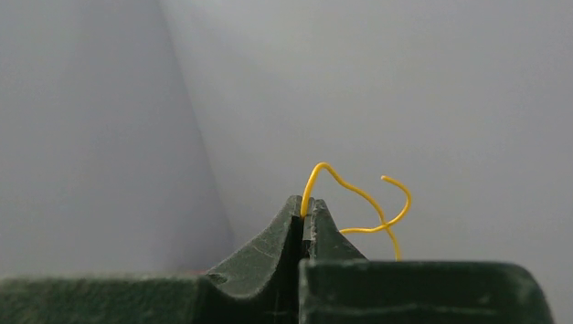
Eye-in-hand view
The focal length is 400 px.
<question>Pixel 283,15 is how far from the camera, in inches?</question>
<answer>About 28.0 inches from the camera.</answer>
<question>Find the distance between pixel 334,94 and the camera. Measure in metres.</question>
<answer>Maybe 0.704 metres.</answer>
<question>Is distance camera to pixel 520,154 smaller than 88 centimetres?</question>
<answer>Yes.</answer>
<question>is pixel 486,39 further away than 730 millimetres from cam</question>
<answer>No.</answer>
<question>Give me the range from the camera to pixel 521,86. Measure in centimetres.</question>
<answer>I'd estimate 49.6 centimetres.</answer>
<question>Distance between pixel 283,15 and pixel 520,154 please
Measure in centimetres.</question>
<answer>I get 45.7 centimetres.</answer>
